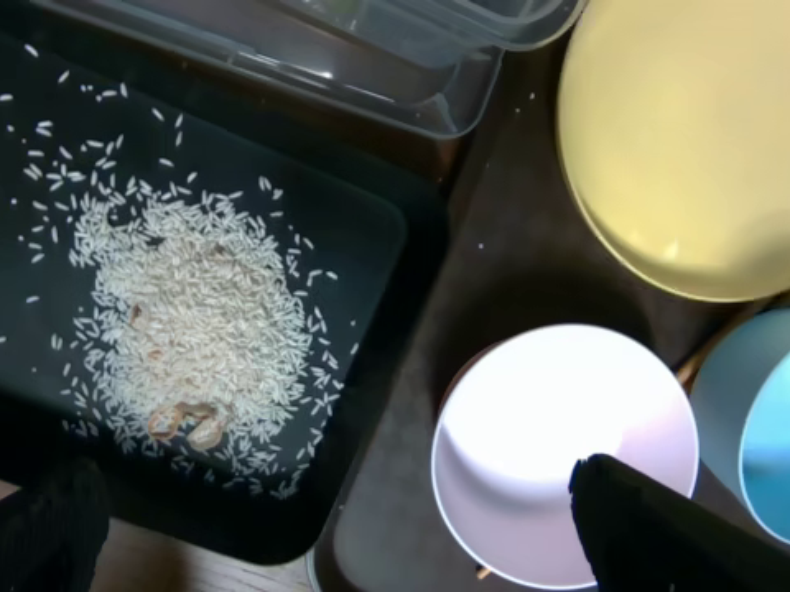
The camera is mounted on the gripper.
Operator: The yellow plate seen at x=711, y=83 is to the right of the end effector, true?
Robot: Yes.
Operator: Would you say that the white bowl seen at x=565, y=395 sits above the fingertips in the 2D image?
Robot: Yes.
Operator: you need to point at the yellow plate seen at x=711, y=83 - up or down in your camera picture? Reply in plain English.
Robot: Move the hand up.
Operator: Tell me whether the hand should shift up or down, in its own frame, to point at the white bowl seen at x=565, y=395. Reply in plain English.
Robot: You'd move down.
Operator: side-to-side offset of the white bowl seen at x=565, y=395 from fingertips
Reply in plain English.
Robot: I'd say 12.0 centimeters right.
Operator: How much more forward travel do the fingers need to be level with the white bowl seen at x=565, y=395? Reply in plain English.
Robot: 15.7 centimeters along the approach axis.
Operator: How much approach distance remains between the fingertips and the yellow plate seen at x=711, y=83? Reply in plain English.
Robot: Roughly 21.9 centimeters.
